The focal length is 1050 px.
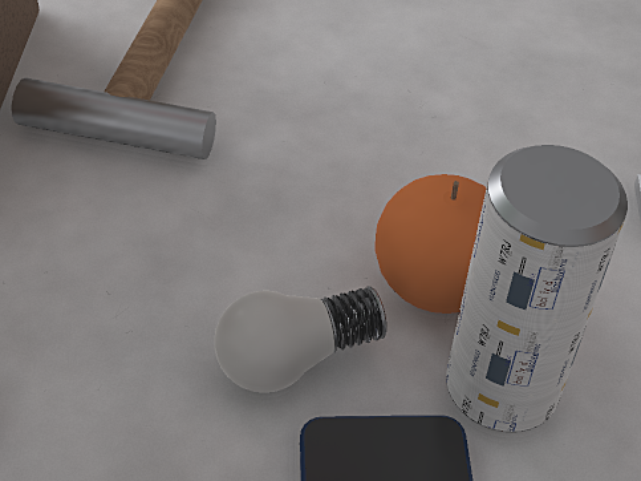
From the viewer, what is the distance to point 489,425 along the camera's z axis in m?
0.47

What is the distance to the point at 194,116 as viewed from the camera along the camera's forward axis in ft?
1.88

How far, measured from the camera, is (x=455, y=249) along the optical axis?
18.84 inches

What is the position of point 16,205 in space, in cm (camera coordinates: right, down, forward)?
(-16.1, -1.9, 55.9)

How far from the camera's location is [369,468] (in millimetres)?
455

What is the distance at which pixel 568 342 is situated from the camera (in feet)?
1.41

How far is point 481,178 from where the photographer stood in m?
0.59

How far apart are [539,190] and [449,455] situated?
0.436 ft

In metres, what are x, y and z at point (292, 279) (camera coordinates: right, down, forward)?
(-0.014, 0.020, 0.533)

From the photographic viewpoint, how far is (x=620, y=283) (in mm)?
541

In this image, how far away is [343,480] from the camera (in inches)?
17.75

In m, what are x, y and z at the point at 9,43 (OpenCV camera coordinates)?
(-0.183, -0.116, 0.617)

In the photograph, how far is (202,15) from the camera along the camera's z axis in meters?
0.68
